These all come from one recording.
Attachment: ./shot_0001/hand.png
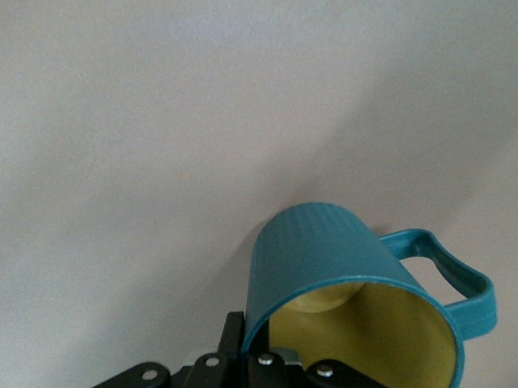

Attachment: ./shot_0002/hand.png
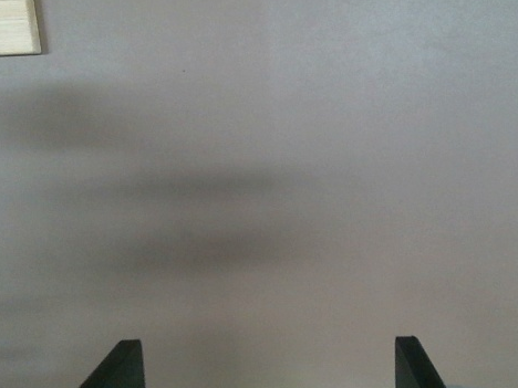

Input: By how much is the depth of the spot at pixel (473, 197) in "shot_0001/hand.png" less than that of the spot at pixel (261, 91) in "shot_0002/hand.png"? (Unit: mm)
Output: 312 millimetres
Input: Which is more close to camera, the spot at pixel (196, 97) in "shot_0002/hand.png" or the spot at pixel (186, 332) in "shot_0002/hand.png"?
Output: The spot at pixel (196, 97) in "shot_0002/hand.png"
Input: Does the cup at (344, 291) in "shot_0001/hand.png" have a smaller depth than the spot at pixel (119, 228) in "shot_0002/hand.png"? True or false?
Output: True
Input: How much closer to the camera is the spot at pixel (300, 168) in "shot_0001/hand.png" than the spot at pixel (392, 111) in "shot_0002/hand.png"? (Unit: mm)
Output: 302 millimetres
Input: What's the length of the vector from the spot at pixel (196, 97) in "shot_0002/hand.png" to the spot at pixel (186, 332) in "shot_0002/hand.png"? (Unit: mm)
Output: Roughly 348 millimetres
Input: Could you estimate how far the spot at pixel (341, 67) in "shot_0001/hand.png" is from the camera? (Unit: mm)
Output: Roughly 215 millimetres
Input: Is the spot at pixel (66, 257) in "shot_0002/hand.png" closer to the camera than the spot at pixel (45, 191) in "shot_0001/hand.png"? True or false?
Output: False
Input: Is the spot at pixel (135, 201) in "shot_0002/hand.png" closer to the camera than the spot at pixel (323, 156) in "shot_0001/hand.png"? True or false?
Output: False
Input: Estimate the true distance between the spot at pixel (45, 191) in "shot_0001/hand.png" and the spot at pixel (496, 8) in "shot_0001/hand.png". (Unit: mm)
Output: Roughly 301 millimetres
